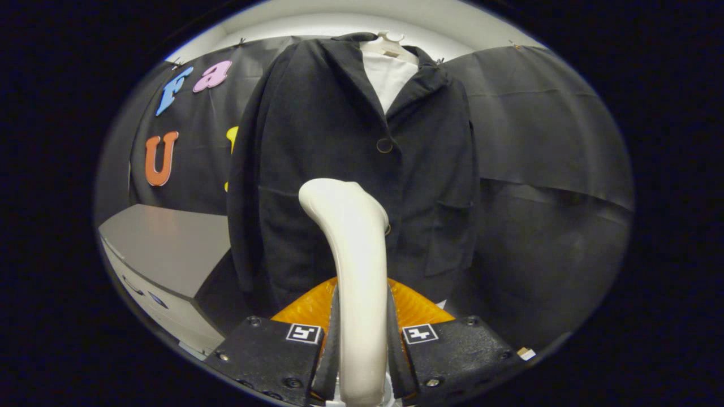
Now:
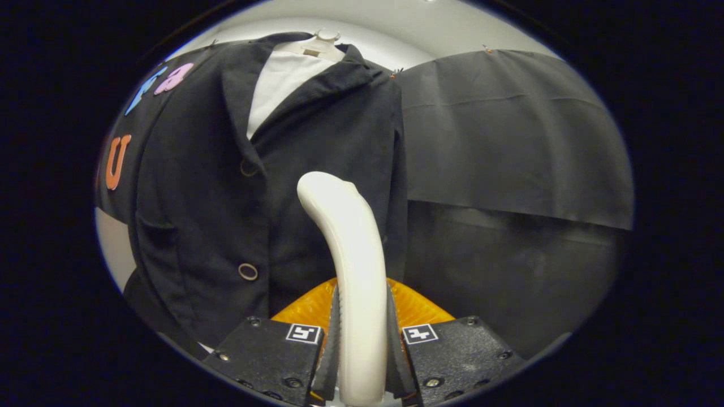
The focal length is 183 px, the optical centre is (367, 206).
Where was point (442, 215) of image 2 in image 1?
[501, 190]
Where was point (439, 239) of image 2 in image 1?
[500, 212]
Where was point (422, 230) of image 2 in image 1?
[485, 204]
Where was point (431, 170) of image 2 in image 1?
[491, 152]
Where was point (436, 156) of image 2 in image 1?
[494, 140]
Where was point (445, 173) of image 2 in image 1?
[502, 154]
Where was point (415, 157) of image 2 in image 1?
[476, 142]
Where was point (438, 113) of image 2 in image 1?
[490, 105]
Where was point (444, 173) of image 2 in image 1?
[501, 155]
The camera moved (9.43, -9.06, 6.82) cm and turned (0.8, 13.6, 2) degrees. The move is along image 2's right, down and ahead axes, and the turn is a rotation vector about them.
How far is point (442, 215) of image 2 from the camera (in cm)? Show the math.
In image 1: (501, 190)
Lens distortion: too large to triangulate
Depth by eye ≈ 47.2 cm
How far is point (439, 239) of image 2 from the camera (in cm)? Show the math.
In image 1: (500, 212)
Lens distortion: too large to triangulate
Depth by eye ≈ 47.3 cm
